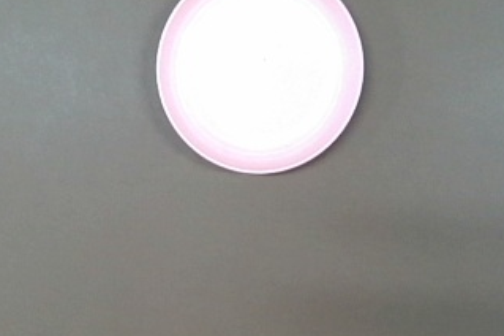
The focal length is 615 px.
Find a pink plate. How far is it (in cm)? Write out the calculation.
Pixel: (259, 70)
Endpoints: (156, 68), (364, 68)
Apparent span = 364 - 156 = 208 px
True span ~ 19.9 cm
Distance = focal length * true span / apparent span = 615 * 19.9 / 208 = 58.8 cm
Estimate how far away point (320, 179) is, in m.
0.62
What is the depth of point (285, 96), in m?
0.60
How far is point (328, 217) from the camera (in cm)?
62.6
